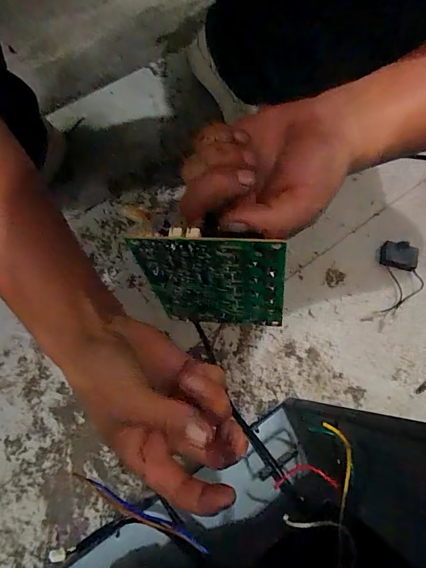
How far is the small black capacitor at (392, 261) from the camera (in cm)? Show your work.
Endpoints: (403, 240), (384, 317)
True size ~ 11.4 cm
Apparent size = sqrt((403 - 384)**2 + (317 - 240)**2) = 79 px
Focal length ~ 380 px
Depth = focal length * true size / apparent size = 380 * 11.4 / 79 = 54.8 cm
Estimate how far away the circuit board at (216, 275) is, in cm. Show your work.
Endpoints: (125, 240), (286, 249)
True size ~ 9.2 cm
Apparent size = sqrt((286 - 125)**2 + (249 - 240)**2) = 161 px
Depth = focal length * true size / apparent size = 380 * 9.2 / 161 = 21.7 cm
